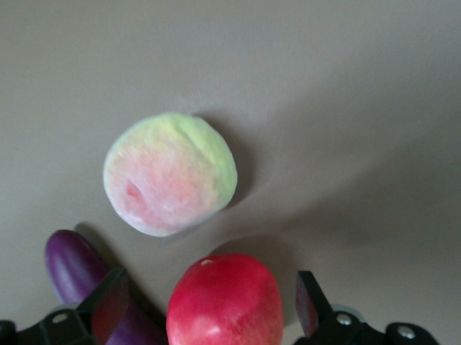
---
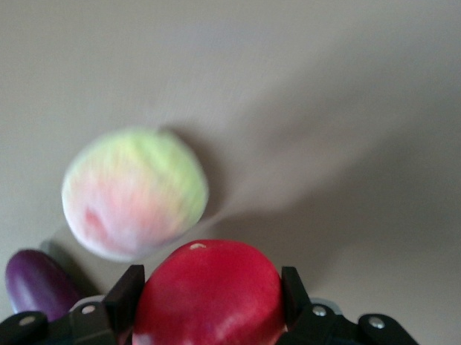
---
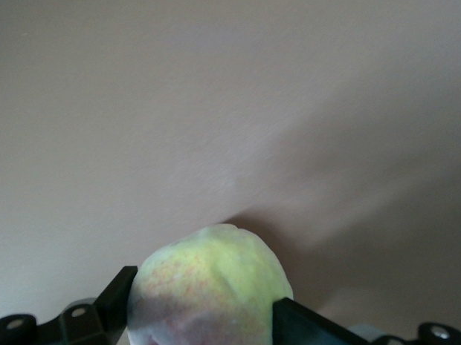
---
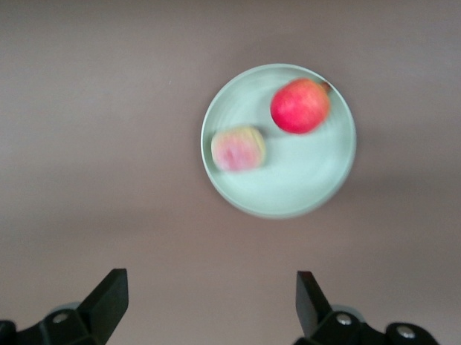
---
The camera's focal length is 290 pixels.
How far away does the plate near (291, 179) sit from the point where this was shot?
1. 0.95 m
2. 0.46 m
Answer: 2.
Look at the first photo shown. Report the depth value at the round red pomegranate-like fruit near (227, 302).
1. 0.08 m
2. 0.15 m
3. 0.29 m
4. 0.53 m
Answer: 2.
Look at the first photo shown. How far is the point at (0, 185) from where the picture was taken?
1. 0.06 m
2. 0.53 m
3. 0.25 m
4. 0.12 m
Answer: 3.
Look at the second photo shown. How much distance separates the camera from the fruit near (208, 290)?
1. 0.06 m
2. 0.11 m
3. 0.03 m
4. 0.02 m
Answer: 2.
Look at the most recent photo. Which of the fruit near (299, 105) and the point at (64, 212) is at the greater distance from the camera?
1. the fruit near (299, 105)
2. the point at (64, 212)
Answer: 2.
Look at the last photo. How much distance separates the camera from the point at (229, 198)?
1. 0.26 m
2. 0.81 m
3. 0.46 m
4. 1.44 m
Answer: 3.
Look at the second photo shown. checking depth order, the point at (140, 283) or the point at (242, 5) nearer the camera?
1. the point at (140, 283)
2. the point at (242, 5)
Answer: 1.
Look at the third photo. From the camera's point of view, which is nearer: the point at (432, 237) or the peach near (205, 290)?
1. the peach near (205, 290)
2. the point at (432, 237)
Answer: 1.
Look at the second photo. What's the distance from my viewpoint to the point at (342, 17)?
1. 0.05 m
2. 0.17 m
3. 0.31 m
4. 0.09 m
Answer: 2.
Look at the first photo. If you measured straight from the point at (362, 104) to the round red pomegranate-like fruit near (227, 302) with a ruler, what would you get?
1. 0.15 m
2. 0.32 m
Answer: 1.
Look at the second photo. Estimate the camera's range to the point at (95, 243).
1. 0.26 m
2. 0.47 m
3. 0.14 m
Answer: 3.
